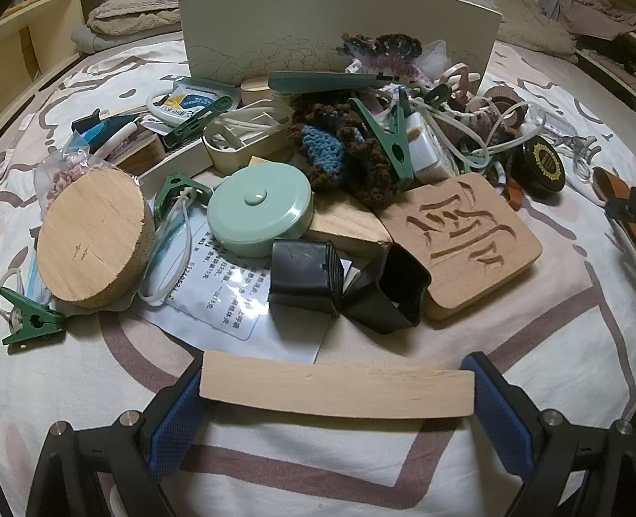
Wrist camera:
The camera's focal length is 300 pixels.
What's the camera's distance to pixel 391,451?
Roughly 8.2 centimetres.
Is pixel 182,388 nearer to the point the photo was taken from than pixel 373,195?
yes
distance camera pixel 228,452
Depth: 8.1 centimetres.
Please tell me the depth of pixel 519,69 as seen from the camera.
Pixel 519,69 sits about 38.1 centimetres away.
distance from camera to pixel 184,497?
Its depth is about 7.0 centimetres.
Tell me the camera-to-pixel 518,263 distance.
11.3 centimetres.
